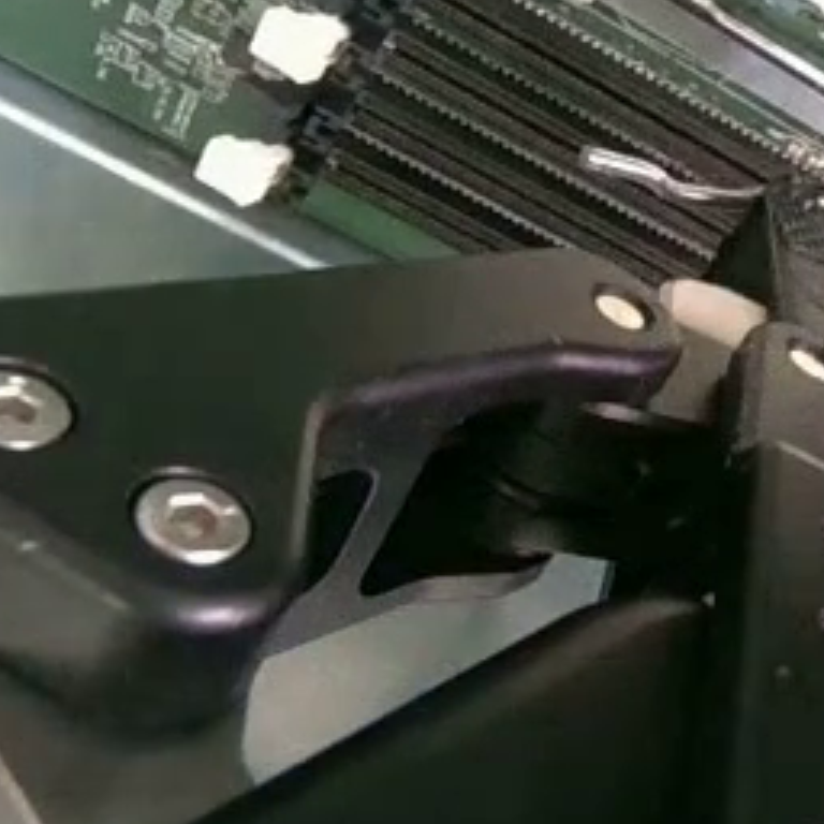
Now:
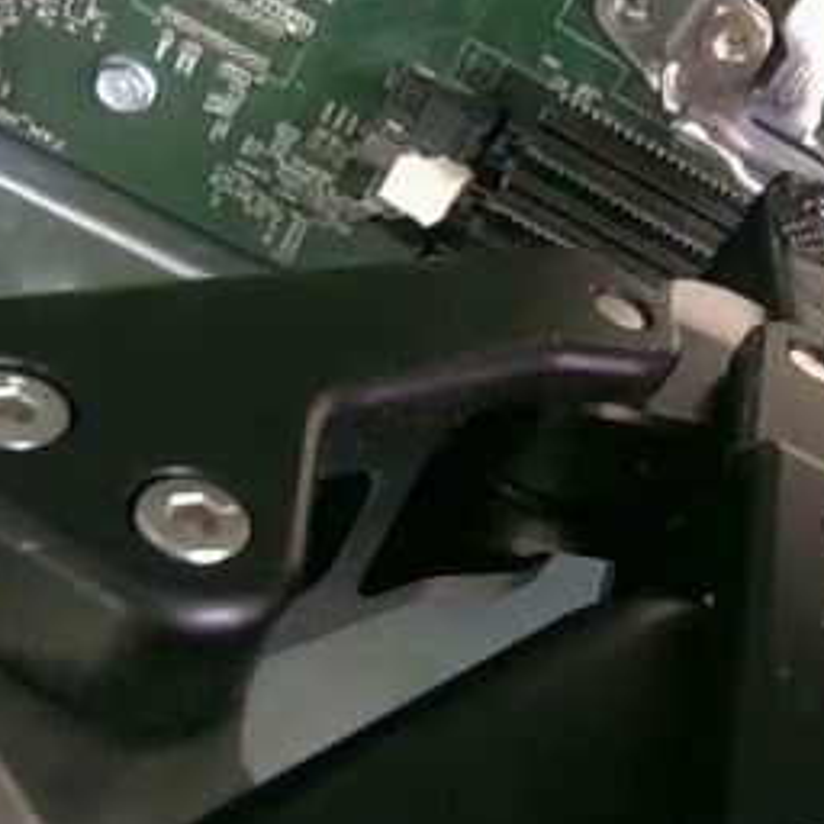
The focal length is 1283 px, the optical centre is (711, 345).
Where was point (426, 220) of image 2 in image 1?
[302, 79]
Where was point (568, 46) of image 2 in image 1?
out of view
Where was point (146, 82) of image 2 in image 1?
out of view
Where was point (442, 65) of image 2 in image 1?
out of view
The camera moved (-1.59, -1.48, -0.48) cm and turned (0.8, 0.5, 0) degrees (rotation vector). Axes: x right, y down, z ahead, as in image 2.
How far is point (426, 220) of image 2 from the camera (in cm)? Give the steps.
Same point in image 1: (302, 79)
Lens distortion: small
With the camera's turn undone = (302, 79) rotated by (-0.8, -0.5, 0) degrees = (291, 97)
Parallax in x = 291 - 426 = -135 px
Pixels from centre = 291 - 711 = -420 px
Depth = (focal length * move right - pixels from centre * move ahead) / parallax = (1283 * (-1.59) - (-420) * (-0.48)) / (-135) = (-2039.97 - 201.6) / (-135) = -2241.57 / (-135) = 16.6 cm
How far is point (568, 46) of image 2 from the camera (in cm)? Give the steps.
Same point in image 1: out of view, so can't triangulate
Depth: about 16.6 cm
